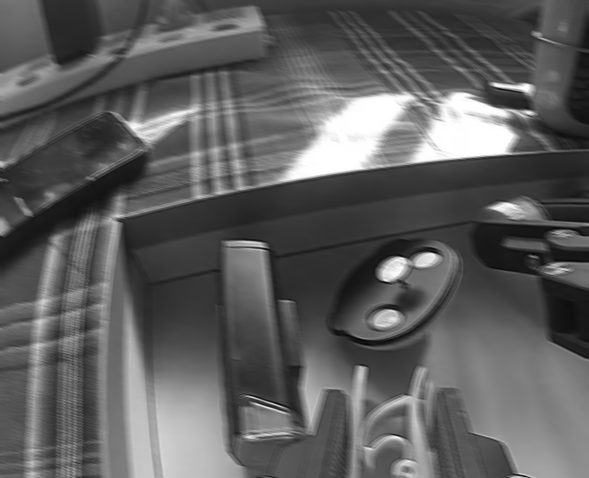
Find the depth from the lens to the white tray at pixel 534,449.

Around 11.1 centimetres

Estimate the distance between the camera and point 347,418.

Around 10.7 centimetres

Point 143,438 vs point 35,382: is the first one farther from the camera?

No

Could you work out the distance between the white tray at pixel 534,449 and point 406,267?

Around 7.2 centimetres

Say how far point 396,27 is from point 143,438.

Around 39.1 centimetres

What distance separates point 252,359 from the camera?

Around 11.4 centimetres

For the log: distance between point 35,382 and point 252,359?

Around 9.7 centimetres

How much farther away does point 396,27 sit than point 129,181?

Around 15.9 centimetres

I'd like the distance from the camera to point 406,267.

Around 14.0 centimetres

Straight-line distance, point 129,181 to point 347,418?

Around 16.9 centimetres

